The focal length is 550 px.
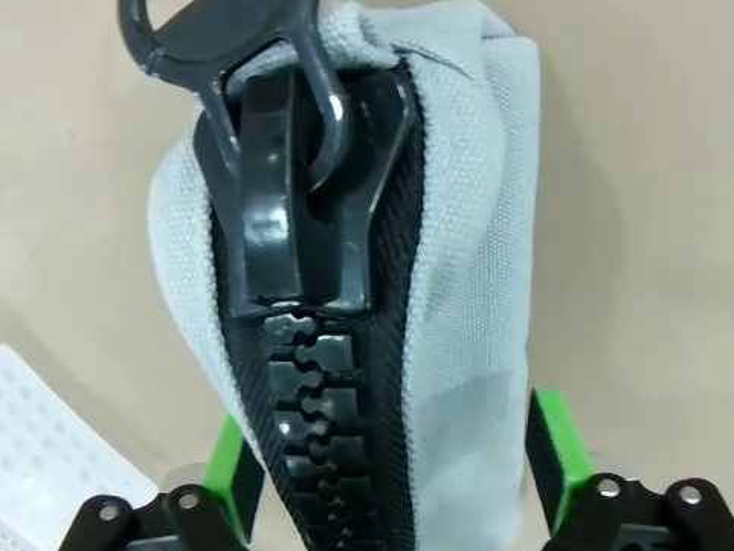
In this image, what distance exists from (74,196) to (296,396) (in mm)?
139

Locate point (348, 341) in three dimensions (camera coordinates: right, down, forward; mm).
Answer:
(-3, 9, 78)

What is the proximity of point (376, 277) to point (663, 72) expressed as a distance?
103mm

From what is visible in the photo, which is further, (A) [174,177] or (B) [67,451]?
(B) [67,451]

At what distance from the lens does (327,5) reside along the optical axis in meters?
0.13

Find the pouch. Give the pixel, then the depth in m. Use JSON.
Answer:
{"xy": [466, 260], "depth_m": 0.083}

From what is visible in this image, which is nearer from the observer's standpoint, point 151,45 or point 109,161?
point 151,45

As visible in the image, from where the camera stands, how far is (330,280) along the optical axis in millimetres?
77

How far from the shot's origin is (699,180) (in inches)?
5.43

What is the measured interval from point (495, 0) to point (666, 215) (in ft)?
0.26

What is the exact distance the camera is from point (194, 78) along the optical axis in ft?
0.24

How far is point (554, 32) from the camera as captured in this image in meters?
0.12

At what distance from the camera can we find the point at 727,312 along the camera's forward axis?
0.526 feet

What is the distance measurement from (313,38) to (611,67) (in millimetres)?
92

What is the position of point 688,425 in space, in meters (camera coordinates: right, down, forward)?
(0.128, 0.061, 0.192)

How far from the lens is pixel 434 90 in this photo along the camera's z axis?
7.9 centimetres

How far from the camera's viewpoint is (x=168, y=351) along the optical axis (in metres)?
0.21

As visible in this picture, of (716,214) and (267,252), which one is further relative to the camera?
(716,214)
